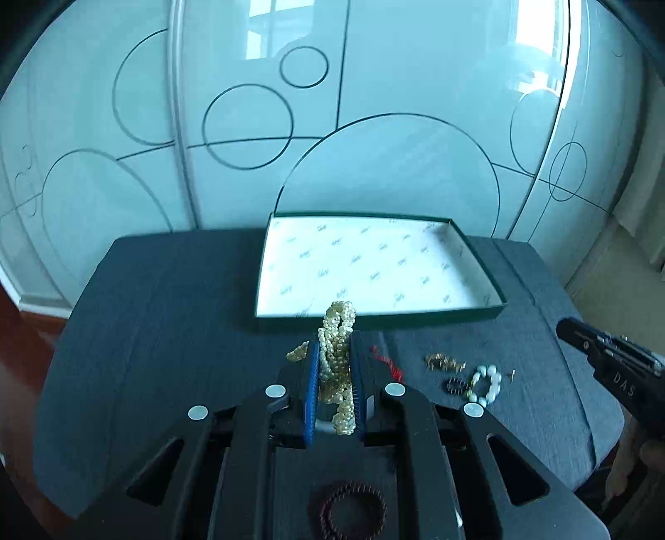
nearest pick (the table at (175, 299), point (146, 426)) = point (146, 426)
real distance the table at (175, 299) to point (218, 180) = 22 centimetres
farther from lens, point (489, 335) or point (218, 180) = point (218, 180)
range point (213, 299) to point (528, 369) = 44 centimetres
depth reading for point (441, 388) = 24 centimetres
